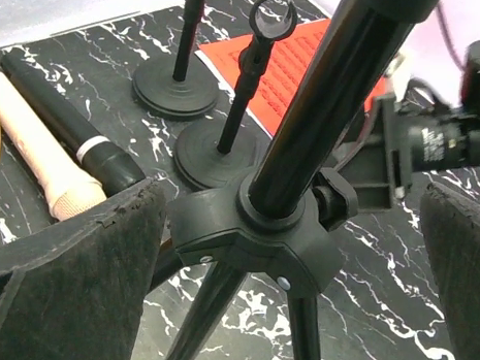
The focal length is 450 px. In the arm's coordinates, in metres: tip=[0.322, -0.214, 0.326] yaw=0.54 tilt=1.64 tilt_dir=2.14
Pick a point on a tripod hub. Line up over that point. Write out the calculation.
Tripod hub: pixel (266, 229)
Spot straight below the gripper: (277, 212)
Error right in the image: about -0.001 m
Error up in the image: about -0.004 m
Image right, in the arm's axes = (cos(yaw), sin(yaw)) = (cos(0.54), sin(0.54)) = (0.858, 0.514)
Image up, in the arm's axes = (-sin(yaw), cos(yaw)) = (-0.514, 0.858)
Move = error right * image right + error up * image up = -0.001 * (0.858, 0.514) + (-0.004) * (-0.514, 0.858) = (0.001, -0.004) m
Target = tip + move = (0.322, -0.214) + (0.001, -0.004) = (0.323, -0.218) m
Length of the move = sqrt(0.001^2 + (-0.004)^2) = 0.004 m
Lined up to begin with (within 0.02 m)? 0.004 < 0.02, so yes
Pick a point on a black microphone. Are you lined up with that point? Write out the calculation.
Black microphone: pixel (80, 142)
Spot straight below the gripper: (277, 212)
Error right in the image: about -0.131 m
Error up in the image: about 0.219 m
Image right, in the arm's axes = (cos(yaw), sin(yaw)) = (cos(0.54), sin(0.54)) = (0.858, 0.514)
Image up, in the arm's axes = (-sin(yaw), cos(yaw)) = (-0.514, 0.858)
Move = error right * image right + error up * image up = -0.131 * (0.858, 0.514) + 0.219 * (-0.514, 0.858) = (-0.225, 0.121) m
Target = tip + move = (0.322, -0.214) + (-0.225, 0.121) = (0.097, -0.093) m
Length of the move = sqrt((-0.225)^2 + 0.121^2) = 0.255 m
Lined up (within 0.02 m)? 0.255 >= 0.02, so no
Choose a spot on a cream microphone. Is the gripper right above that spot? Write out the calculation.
Cream microphone: pixel (39, 152)
Spot straight below the gripper: (277, 212)
Error right in the image: about -0.161 m
Error up in the image: about 0.198 m
Image right, in the arm's axes = (cos(yaw), sin(yaw)) = (cos(0.54), sin(0.54)) = (0.858, 0.514)
Image up, in the arm's axes = (-sin(yaw), cos(yaw)) = (-0.514, 0.858)
Move = error right * image right + error up * image up = -0.161 * (0.858, 0.514) + 0.198 * (-0.514, 0.858) = (-0.240, 0.087) m
Target = tip + move = (0.322, -0.214) + (-0.240, 0.087) = (0.082, -0.127) m
Length of the move = sqrt((-0.240)^2 + 0.087^2) = 0.255 m
Lined up (within 0.02 m)? 0.255 >= 0.02, so no
